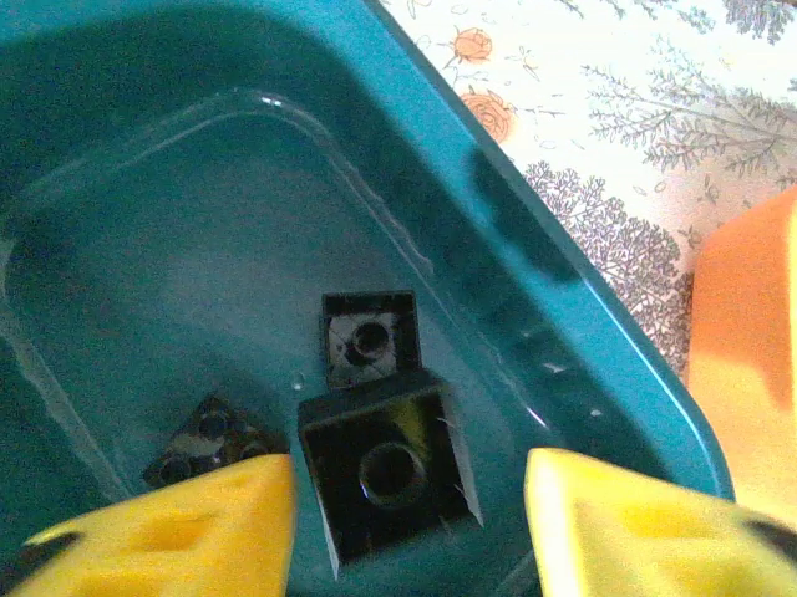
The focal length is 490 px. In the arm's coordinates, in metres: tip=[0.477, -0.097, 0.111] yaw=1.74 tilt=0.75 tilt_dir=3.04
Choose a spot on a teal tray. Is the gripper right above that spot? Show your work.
Teal tray: pixel (598, 361)
Where the gripper would land: (355, 456)
Gap right in the picture ≈ 0.070 m
Gap up in the picture ≈ 0.028 m
Picture right, in the arm's axes = (cos(yaw), sin(yaw)) = (cos(1.74), sin(1.74)) = (-0.168, 0.986)
Picture up, in the arm's axes = (-sin(yaw), cos(yaw)) = (-0.986, -0.168)
Move = gap right × picture right + gap up × picture up = 0.070 × (-0.168, 0.986) + 0.028 × (-0.986, -0.168) = (-0.039, 0.064) m
New position = tip + move = (0.477, -0.097) + (-0.039, 0.064) = (0.438, -0.033) m
Length of the move = √((-0.039)² + 0.064²) = 0.075 m
Lined up (within 0.02 m)? 0.075 ≥ 0.02, so no
